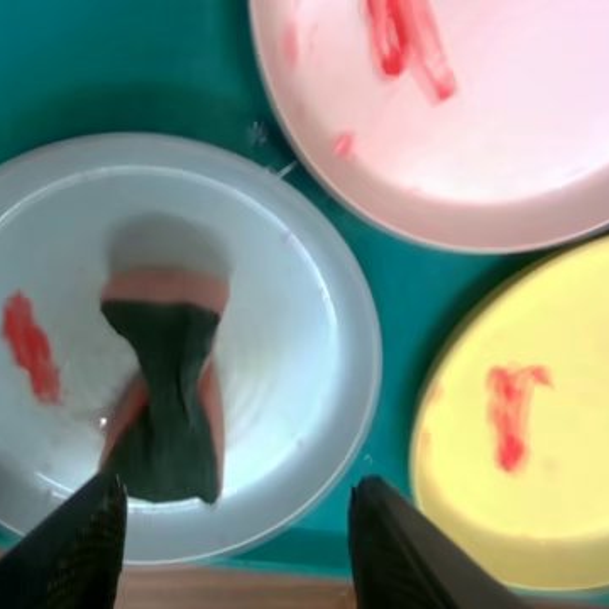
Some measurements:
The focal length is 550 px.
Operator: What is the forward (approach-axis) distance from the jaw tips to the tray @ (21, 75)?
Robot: 13.7 centimeters
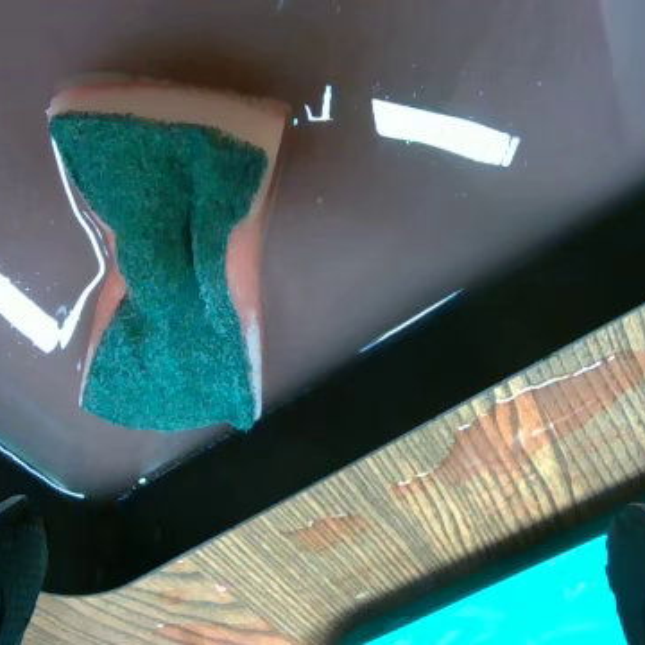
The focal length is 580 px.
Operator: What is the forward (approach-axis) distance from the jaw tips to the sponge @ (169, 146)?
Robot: 5.4 centimeters
